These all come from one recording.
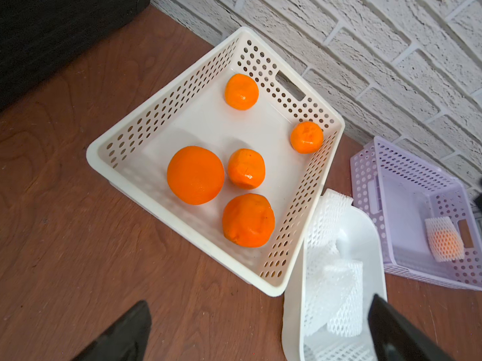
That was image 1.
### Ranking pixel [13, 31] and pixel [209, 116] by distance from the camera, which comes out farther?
pixel [209, 116]

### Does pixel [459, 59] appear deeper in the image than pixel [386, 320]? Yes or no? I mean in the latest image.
yes

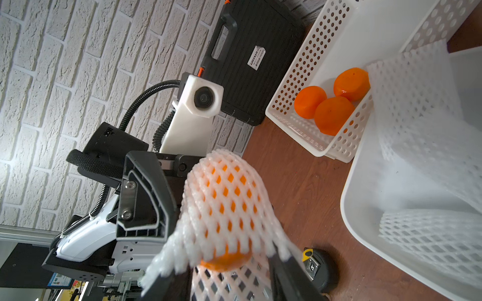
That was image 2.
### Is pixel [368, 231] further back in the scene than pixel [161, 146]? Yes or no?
yes

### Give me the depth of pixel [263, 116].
approximately 0.639 m

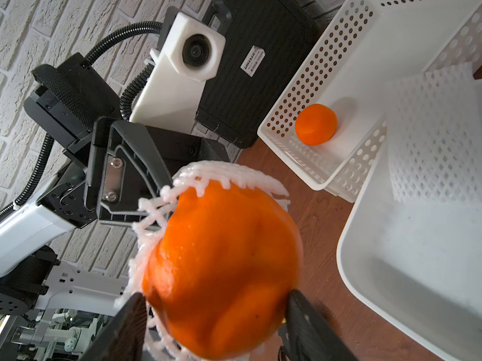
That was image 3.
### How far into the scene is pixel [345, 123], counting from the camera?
approximately 0.452 m

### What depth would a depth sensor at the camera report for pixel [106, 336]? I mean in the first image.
approximately 0.077 m

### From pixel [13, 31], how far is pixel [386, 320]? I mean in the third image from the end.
approximately 0.366 m

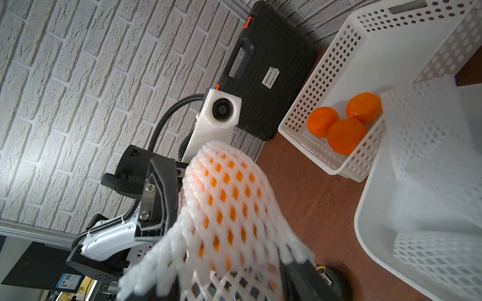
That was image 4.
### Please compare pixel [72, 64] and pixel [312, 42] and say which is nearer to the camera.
pixel [72, 64]

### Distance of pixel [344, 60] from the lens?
approximately 0.464 m

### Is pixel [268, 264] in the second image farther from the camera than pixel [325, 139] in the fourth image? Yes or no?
no

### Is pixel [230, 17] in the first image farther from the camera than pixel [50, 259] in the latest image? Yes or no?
no

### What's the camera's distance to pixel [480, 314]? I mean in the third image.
approximately 0.238 m

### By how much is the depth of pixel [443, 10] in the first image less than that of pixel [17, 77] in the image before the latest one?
0.175 m

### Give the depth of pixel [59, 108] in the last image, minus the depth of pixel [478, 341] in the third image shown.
0.317 m

